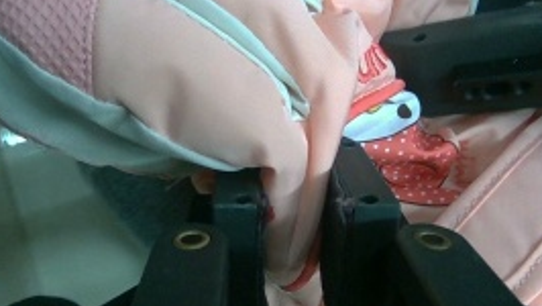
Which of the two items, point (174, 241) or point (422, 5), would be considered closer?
point (174, 241)

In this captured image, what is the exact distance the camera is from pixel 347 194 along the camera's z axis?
3.07 inches

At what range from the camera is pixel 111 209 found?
15.4 cm

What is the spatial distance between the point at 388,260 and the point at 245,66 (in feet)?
0.13

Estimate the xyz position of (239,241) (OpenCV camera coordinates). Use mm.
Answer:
(-6, 16, 78)

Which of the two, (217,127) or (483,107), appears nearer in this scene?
(217,127)

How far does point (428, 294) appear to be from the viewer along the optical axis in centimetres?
5.9

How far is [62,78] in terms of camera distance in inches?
2.70

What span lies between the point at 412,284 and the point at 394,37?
0.172 ft

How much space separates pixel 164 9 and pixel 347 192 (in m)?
0.04

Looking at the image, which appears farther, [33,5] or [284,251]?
[284,251]

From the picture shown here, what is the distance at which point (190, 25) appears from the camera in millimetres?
72

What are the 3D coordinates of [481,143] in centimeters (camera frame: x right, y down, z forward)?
(4.9, -0.2, 10.5)

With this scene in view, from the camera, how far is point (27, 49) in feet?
0.22

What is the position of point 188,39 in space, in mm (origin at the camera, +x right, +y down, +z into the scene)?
(-14, -19, 72)

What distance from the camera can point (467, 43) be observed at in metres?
0.10

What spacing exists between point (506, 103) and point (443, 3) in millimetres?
27

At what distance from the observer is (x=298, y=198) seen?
87 mm

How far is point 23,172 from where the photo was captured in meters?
0.14

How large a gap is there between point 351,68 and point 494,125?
0.05 metres
